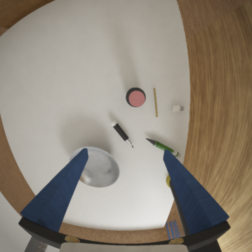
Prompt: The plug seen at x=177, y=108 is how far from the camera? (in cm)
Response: It's 32.0 cm away.

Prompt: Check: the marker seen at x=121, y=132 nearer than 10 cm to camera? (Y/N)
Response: N

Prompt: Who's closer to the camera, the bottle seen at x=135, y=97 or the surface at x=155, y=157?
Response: The bottle seen at x=135, y=97 is in front.

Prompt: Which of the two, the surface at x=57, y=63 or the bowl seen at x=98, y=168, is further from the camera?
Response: the bowl seen at x=98, y=168

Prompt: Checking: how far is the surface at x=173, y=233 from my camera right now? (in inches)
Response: Roughly 55.8 in from the viewpoint.

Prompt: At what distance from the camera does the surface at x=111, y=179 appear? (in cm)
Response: It's 38.2 cm away.

